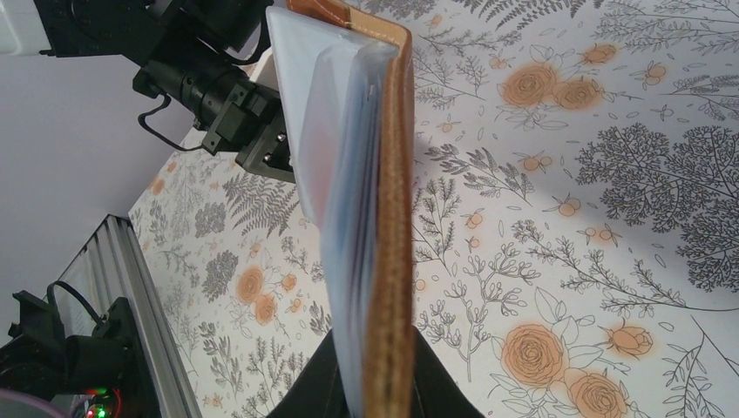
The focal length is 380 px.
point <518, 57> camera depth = 13 in.
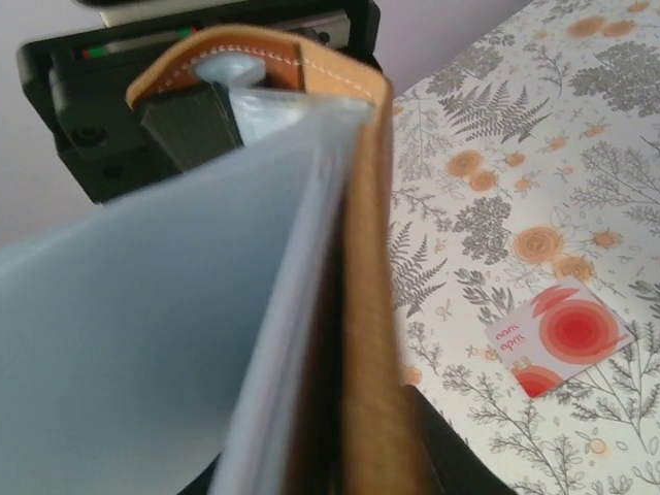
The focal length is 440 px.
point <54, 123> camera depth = 5 in.
